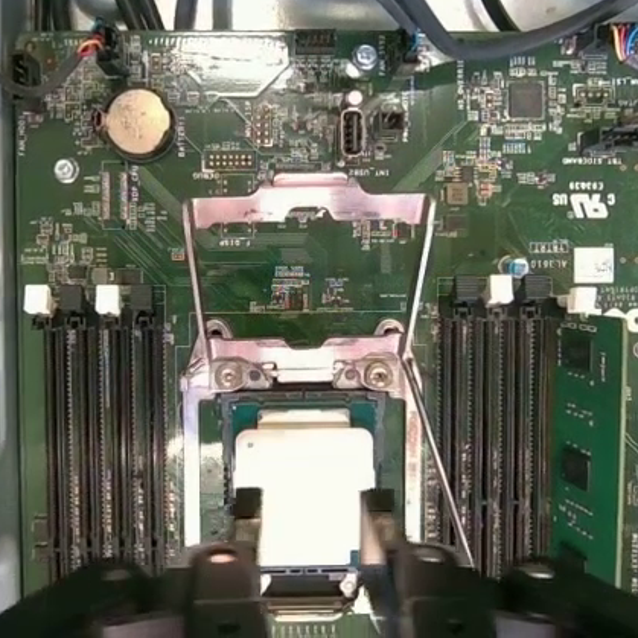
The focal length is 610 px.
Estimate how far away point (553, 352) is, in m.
0.186
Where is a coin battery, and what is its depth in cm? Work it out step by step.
Pixel: (139, 121)
Opposite edges: (111, 98), (167, 149)
Span in pixels = √((167 − 111)² + (149 − 98)²) = 76 px
Physical span ≈ 2.3 cm
Distance from the camera = focal length × physical span ÷ span in pixels = 610 × 2.3 ÷ 76 = 18.5 cm
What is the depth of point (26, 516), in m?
0.191
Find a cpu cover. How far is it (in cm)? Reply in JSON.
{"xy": [306, 201], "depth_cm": 19.0}
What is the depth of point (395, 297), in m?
0.193
